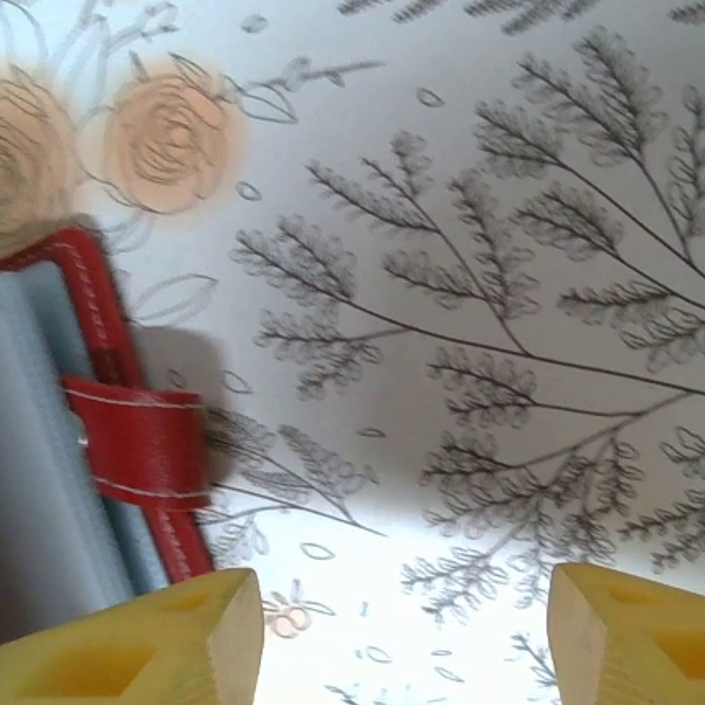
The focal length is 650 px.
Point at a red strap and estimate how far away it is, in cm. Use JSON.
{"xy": [146, 433], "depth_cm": 11.7}
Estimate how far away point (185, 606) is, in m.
0.078
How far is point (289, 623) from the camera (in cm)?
13.1
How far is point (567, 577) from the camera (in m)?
0.084
